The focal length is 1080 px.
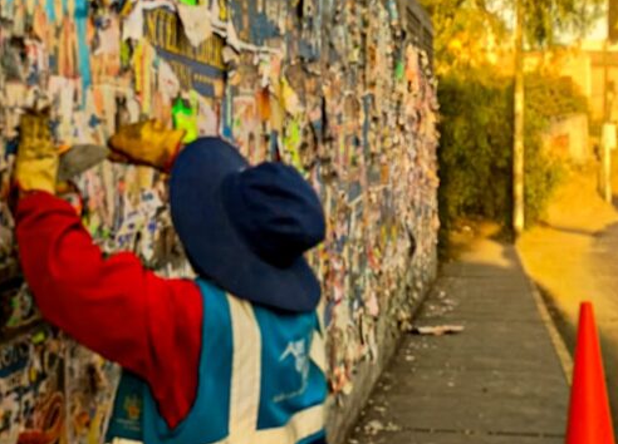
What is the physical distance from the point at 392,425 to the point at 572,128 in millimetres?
34821

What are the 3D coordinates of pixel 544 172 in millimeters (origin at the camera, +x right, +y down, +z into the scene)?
(5695, -1200, 26237)

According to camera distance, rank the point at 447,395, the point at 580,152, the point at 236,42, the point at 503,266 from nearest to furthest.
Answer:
the point at 236,42
the point at 447,395
the point at 503,266
the point at 580,152

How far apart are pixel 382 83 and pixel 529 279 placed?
23.5 ft

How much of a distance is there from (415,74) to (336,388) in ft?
22.2

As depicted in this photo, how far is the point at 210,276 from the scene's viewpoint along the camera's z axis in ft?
7.38

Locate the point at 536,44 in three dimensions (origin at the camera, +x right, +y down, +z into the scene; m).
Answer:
(5.63, -4.39, 26.83)

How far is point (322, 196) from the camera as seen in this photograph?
6084 mm

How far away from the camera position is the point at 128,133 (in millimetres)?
2470

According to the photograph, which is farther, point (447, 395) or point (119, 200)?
point (447, 395)

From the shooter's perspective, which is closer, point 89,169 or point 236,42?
point 89,169

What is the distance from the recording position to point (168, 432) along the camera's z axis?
2.18 meters

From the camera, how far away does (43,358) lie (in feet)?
8.31

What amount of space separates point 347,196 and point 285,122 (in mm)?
1964

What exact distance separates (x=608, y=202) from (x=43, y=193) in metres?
35.9

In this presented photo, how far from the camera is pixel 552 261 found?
19.9m

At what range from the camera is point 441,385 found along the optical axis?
8.47m

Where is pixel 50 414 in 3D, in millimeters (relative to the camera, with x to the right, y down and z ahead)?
(-622, 465, 2578)

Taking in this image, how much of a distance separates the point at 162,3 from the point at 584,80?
251 feet

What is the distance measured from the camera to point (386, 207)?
9586 mm

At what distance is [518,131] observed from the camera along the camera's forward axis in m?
24.8

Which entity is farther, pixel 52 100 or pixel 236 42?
pixel 236 42

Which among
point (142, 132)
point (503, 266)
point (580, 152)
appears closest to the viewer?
point (142, 132)
